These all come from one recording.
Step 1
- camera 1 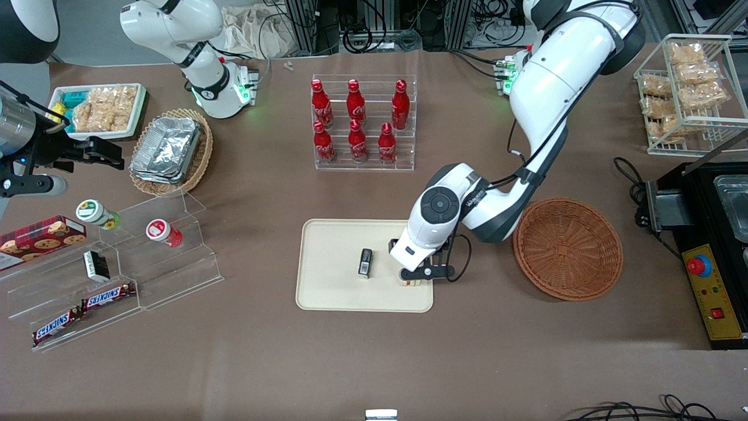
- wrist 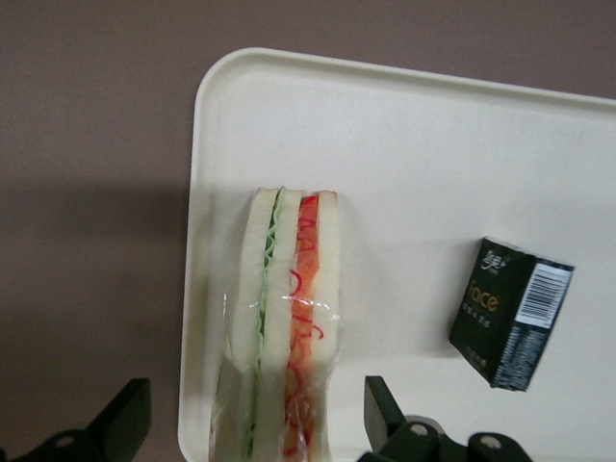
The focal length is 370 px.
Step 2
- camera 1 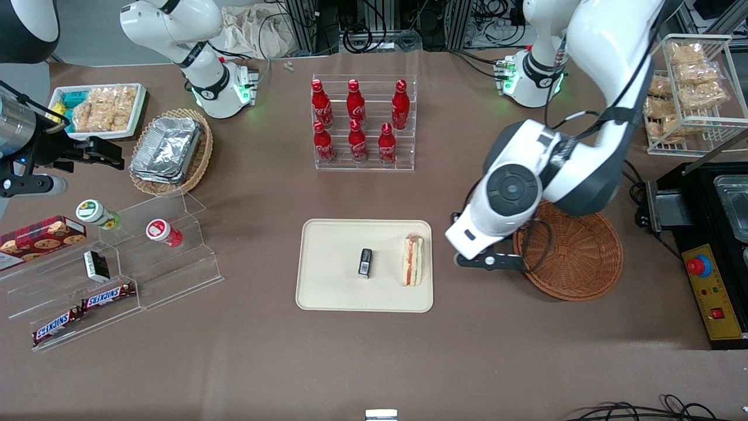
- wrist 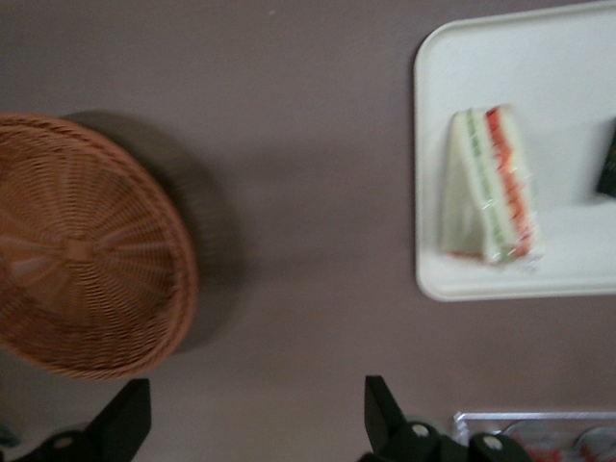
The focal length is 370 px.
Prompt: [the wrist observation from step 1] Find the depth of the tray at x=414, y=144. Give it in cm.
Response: approx. 22.6 cm

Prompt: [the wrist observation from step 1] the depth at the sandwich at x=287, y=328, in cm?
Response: approx. 15.7 cm

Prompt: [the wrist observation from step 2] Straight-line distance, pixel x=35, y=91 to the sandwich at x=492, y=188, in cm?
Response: approx. 44.9 cm

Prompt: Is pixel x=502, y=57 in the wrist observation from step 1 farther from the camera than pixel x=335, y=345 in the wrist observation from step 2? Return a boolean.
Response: false

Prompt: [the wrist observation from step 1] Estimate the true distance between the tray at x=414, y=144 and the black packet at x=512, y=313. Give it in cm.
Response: approx. 10.9 cm

